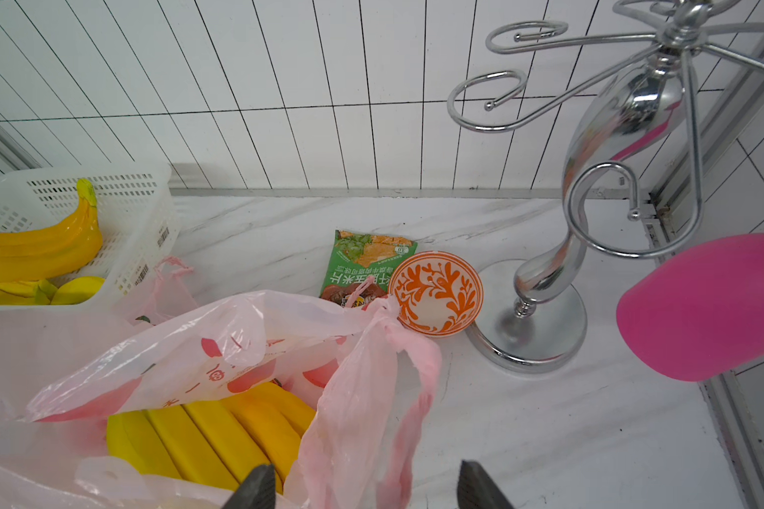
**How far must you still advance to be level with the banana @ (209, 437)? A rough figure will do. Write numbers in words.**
One hundred seventy millimetres

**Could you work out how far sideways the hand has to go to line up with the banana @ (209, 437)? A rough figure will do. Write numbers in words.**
Left one hundred fifty-three millimetres

